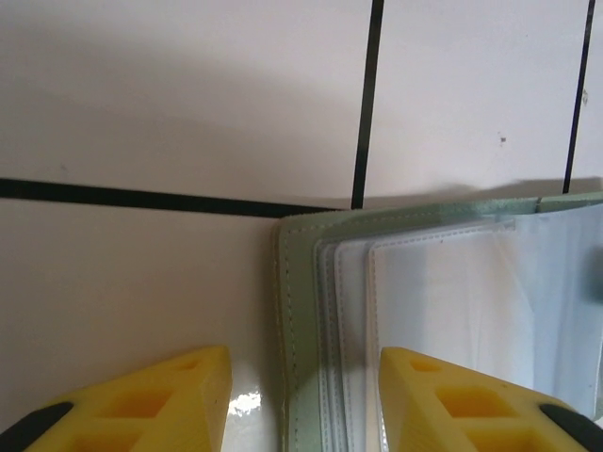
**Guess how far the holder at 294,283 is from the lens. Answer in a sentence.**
From where the picture was taken, the holder at 294,283 is about 9 cm away.

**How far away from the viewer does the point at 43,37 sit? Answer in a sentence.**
The estimated depth of the point at 43,37 from the camera is 7 cm.

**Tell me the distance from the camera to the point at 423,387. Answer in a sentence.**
From the viewpoint of this photo, the point at 423,387 is 7 cm away.

